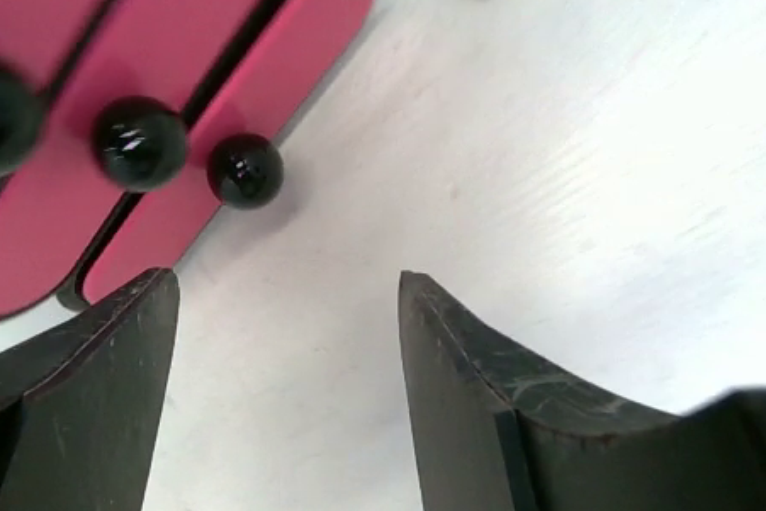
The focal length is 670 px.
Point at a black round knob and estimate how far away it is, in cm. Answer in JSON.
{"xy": [243, 163], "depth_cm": 26.1}
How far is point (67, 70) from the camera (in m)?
0.187
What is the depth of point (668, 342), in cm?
23.7
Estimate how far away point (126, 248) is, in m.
0.282
